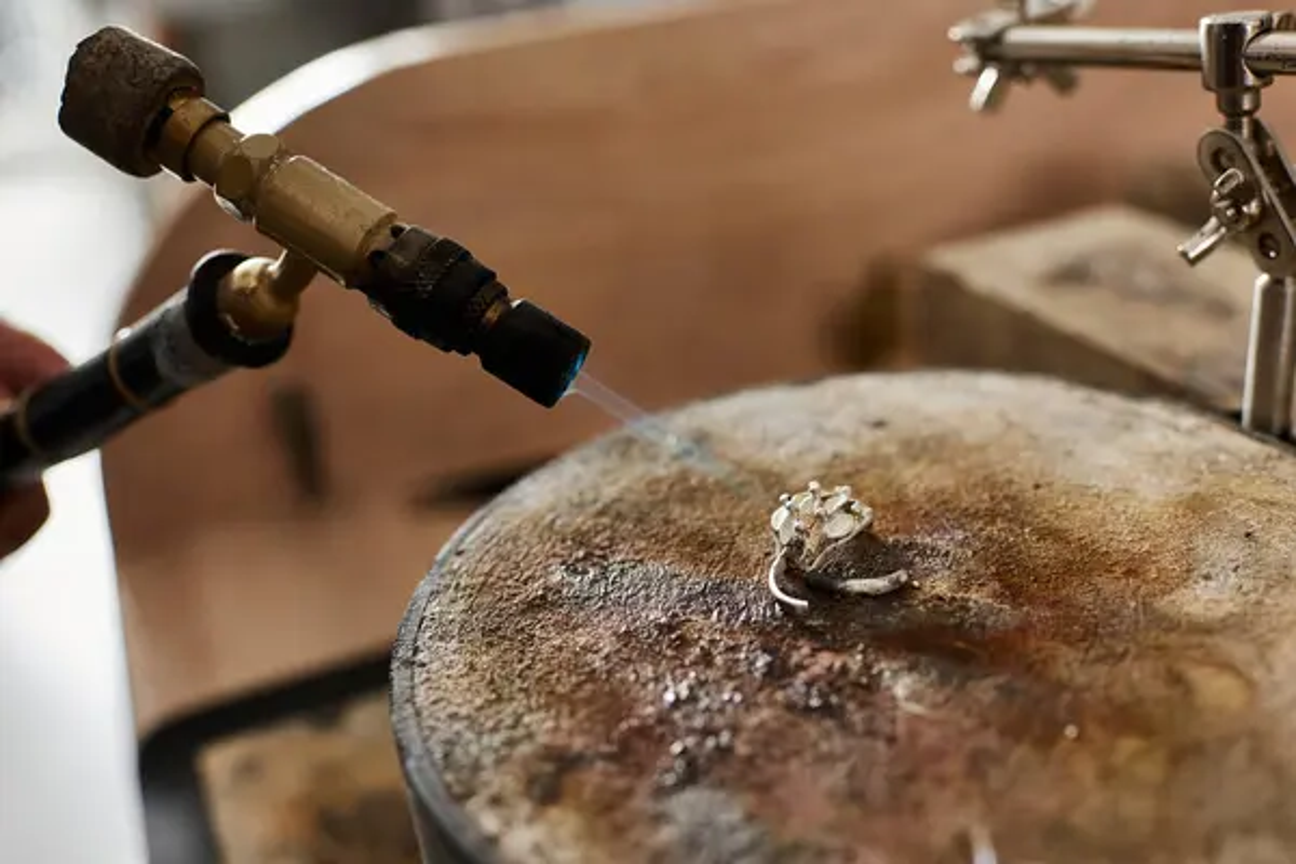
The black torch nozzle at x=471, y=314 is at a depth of 36.0 cm.
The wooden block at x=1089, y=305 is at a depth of 58.1 cm.
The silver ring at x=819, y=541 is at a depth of 37.7 cm.
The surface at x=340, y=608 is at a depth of 60.8 cm.
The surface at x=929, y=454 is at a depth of 42.3 cm.
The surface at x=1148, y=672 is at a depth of 35.3 cm.
